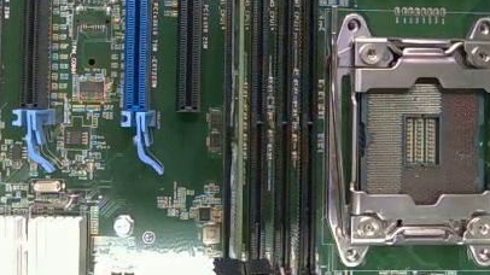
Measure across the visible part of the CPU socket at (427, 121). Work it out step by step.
Physical span ~ 8.4 cm
Edge pixels: (427, 40), (427, 244)
Apparent span = 244 - 40 = 204 px
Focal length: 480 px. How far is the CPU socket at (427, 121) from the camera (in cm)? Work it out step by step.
Distance from the camera = focal length * physical span / apparent span = 480 * 8.4 / 204 = 19.8 cm
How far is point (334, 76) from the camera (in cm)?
19.7
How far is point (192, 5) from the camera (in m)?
0.20
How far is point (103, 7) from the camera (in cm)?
19.7
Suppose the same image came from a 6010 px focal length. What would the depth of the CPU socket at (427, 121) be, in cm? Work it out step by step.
Distance from the camera = focal length * physical span / apparent span = 6010 * 8.4 / 204 = 247.5 cm
